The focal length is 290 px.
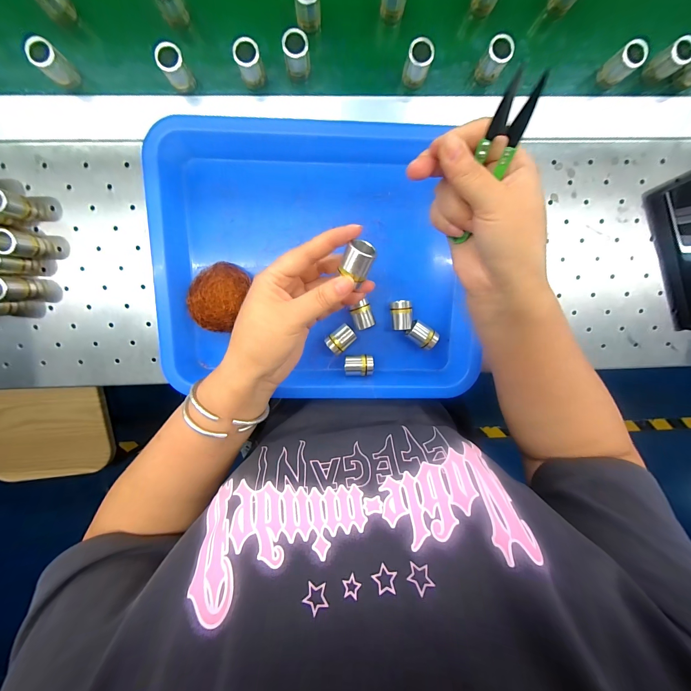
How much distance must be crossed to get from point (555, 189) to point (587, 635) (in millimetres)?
363

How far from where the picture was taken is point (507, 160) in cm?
18.4

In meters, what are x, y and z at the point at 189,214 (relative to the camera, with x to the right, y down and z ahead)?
(-0.156, -0.130, 0.292)

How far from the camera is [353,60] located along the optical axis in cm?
30.1

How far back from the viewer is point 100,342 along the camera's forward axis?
31.6 centimetres

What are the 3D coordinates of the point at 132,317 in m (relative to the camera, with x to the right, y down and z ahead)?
(-0.228, -0.029, 0.314)

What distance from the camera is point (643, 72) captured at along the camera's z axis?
29.9 centimetres

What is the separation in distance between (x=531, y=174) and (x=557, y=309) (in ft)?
0.32

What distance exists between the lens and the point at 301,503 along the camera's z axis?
0.21 metres

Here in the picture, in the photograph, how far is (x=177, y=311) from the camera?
0.29 meters

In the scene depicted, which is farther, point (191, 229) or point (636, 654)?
point (191, 229)

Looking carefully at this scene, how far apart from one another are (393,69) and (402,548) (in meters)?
0.43

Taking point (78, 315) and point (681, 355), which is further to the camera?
point (681, 355)

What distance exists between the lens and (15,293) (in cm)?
28.5

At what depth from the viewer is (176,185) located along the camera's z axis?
0.911 feet

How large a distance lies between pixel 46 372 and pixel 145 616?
287mm

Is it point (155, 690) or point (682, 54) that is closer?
point (155, 690)

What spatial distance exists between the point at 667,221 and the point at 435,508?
0.39 meters

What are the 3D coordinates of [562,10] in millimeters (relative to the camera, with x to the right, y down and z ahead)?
(211, -325, 285)

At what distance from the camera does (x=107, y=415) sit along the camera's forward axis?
61.9cm

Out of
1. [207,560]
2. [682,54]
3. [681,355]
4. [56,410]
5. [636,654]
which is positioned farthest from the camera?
[56,410]

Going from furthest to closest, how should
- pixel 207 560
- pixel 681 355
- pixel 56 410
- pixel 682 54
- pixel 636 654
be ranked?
1. pixel 56 410
2. pixel 681 355
3. pixel 682 54
4. pixel 207 560
5. pixel 636 654

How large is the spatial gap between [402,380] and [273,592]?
0.21 metres
